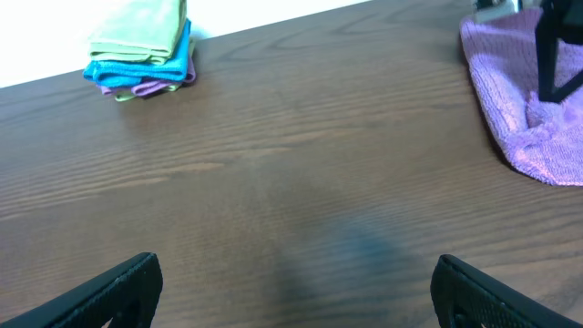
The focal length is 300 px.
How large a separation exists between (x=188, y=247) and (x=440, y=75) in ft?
1.17

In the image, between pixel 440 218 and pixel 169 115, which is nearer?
pixel 440 218

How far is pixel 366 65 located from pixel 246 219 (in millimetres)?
280

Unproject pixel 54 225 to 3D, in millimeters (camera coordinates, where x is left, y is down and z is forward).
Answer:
(243, 62, 297)

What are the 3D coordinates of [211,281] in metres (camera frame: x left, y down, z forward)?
(0.065, 0.093, 0.233)

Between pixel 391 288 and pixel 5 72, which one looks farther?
pixel 5 72

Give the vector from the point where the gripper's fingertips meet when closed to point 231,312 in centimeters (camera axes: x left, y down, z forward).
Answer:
(4.4, 7.5, 12.0)

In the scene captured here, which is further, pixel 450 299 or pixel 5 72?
pixel 5 72

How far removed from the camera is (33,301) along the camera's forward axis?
0.800 ft

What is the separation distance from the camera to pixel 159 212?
0.29m

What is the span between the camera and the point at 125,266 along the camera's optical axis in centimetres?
8.0

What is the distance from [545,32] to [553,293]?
0.689ft

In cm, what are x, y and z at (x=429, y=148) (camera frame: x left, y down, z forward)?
(-13.5, -1.6, 29.3)

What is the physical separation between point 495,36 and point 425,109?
160 millimetres

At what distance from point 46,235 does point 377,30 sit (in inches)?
20.30

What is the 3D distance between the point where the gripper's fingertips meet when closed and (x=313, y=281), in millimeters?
139

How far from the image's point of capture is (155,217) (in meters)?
0.28

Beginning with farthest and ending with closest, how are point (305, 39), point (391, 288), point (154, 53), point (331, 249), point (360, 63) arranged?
point (305, 39)
point (360, 63)
point (154, 53)
point (331, 249)
point (391, 288)

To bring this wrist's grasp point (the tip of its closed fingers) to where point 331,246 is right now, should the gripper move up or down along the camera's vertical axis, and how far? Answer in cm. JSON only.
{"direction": "down", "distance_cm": 3.2}

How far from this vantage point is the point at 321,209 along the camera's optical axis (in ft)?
0.87

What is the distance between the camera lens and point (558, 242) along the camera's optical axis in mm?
215

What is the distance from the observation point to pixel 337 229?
9.78 inches

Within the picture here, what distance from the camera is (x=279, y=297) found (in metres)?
0.22

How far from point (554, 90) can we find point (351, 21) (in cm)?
34.0

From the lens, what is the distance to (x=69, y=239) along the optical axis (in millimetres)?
282

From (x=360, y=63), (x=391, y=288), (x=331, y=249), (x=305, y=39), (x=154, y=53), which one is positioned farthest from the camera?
(x=305, y=39)

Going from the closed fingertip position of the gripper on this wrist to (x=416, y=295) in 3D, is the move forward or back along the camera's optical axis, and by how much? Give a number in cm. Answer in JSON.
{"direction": "forward", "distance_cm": 11.0}
